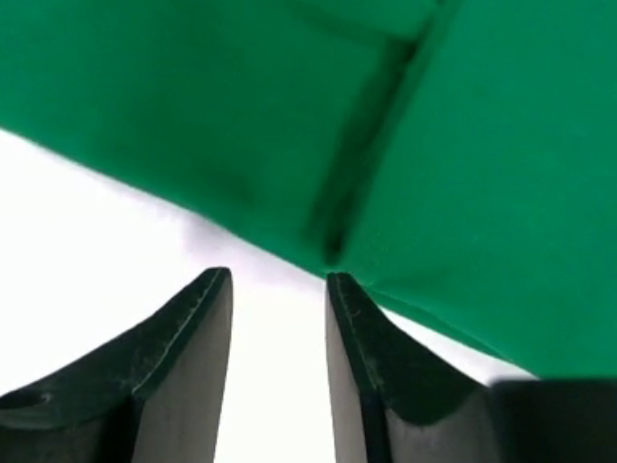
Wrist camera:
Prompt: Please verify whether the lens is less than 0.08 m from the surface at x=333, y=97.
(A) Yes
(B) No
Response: B

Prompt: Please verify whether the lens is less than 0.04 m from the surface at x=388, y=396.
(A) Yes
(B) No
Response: B

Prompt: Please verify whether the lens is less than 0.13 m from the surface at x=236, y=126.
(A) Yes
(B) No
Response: B

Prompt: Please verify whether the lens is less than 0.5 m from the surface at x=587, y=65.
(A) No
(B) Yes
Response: B

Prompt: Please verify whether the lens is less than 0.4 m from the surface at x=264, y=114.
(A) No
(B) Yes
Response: B

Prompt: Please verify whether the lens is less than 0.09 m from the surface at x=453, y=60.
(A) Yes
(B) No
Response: B

